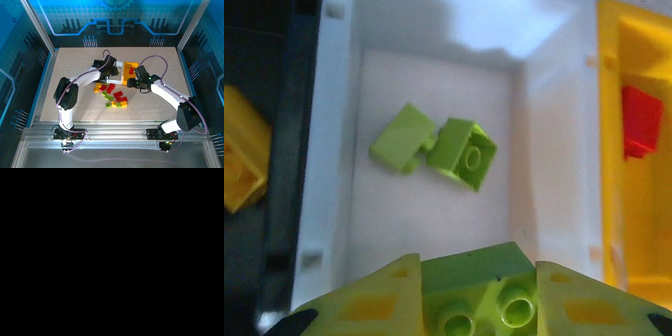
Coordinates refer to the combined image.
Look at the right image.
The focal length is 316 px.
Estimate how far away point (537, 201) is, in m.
0.174
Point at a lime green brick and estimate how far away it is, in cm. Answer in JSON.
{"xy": [475, 279], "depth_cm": 8.1}
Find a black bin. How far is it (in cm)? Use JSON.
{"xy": [295, 131], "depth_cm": 10.6}
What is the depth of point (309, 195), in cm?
10.4
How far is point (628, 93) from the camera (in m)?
0.210
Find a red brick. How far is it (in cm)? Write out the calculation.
Location: (640, 122)
Edges: (641, 90), (644, 155)
Size in the image = sqrt((644 - 641)^2 + (155 - 90)^2) = 65 px
Physical size: about 4.5 cm
Distance = focal length * physical size / size in the image = 316 * 4.5 / 65 = 21.9 cm
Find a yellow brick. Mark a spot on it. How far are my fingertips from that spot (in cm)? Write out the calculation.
Where the fingertips would meet: at (481, 278), depth: about 9.3 cm
Yellow brick: at (238, 159), depth: about 14.1 cm
Ahead = object depth - fingertip depth = 14.1 - 9.3 = 4.8 cm
Right of the fingertips: about -10.9 cm
Down from the fingertips: about -3.6 cm
Straight-line distance = sqrt(ahead^2 + right^2 + down^2) = sqrt(4.8^2 + (-10.9)^2 + (-3.6)^2) = 12.4 cm
